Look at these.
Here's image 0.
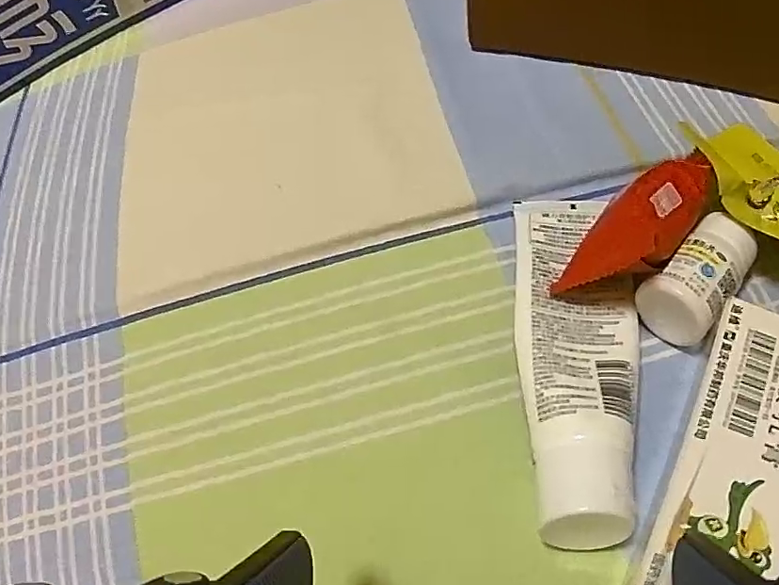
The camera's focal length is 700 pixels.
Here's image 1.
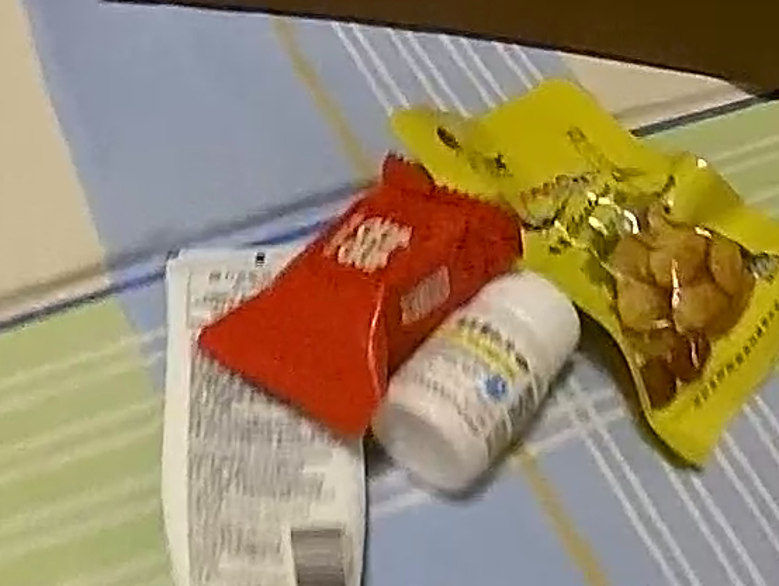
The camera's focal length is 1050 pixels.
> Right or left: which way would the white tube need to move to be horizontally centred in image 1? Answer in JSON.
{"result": "right"}
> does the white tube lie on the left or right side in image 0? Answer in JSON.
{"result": "right"}
